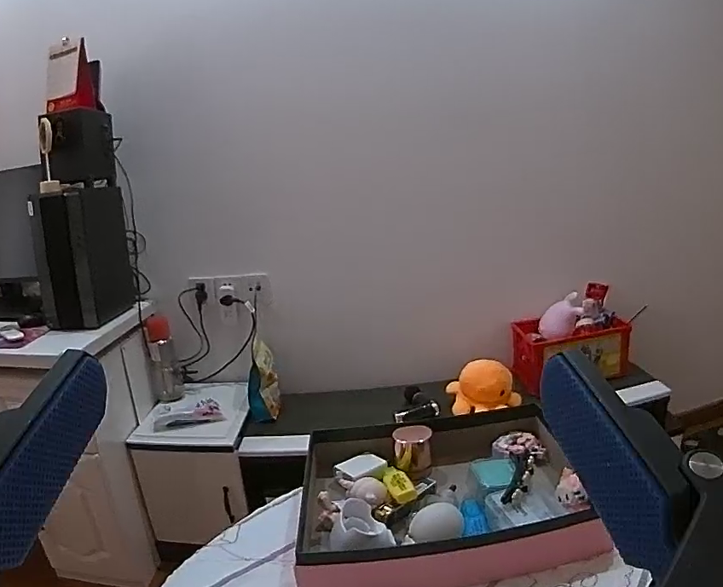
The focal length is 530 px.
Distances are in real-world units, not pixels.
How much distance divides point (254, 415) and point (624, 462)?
142.9cm

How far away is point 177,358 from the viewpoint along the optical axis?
62.17 inches

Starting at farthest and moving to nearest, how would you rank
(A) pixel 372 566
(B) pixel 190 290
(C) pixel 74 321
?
(B) pixel 190 290
(C) pixel 74 321
(A) pixel 372 566

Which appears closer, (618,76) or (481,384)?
(481,384)

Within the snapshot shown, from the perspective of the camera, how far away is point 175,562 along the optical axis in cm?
133.3

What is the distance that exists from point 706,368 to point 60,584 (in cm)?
225.0

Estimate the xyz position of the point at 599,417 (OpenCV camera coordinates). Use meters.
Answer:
(0.045, 0.025, 0.092)

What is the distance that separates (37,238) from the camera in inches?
45.89

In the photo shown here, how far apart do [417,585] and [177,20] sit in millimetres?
1586

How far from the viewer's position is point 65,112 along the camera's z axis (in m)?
1.167

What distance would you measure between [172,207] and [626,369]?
4.757 ft

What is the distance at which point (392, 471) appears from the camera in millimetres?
564

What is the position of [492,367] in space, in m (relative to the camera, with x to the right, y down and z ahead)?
(0.342, 0.201, 1.348)

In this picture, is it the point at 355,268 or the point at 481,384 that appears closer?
the point at 481,384

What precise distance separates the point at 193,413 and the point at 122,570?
20.02 inches

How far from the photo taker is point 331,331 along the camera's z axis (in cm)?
159.2

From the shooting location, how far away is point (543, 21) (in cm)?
141.6

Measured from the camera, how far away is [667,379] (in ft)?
5.498

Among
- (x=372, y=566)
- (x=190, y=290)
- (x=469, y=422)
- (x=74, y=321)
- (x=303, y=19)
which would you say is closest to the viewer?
(x=372, y=566)

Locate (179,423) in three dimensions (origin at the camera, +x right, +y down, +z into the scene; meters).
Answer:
(-0.474, 0.362, 1.322)

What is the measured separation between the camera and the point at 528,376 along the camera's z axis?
1.470 m

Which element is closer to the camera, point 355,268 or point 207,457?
point 207,457

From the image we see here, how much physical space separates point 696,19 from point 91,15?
212.1cm
